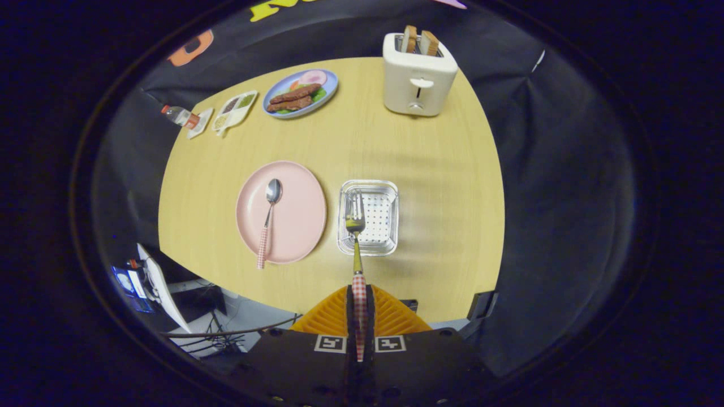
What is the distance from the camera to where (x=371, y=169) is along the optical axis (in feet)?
1.081

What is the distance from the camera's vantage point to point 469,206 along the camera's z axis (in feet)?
1.006

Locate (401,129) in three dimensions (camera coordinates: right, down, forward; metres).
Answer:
(0.071, -0.187, 0.344)

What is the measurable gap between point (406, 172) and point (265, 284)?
1.247 ft

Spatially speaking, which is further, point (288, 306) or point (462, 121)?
point (462, 121)

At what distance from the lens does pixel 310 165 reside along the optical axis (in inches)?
13.29

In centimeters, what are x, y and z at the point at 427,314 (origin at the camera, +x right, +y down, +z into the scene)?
(11.3, 23.3, 27.2)

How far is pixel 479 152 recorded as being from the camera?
1.074 ft

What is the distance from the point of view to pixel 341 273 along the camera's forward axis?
29.7 cm

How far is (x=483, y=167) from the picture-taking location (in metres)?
0.321

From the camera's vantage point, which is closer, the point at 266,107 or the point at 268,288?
the point at 268,288

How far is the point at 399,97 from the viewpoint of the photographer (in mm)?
279

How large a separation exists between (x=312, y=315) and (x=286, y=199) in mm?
283

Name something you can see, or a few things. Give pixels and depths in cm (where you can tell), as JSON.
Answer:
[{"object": "wire cutlery holder", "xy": [367, 217]}, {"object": "spoon", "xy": [269, 217], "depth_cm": 31.9}, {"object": "pink plate", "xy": [300, 226], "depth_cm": 31.4}]

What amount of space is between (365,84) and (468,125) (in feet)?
0.926

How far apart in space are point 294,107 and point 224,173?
0.254 metres

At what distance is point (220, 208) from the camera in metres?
0.331
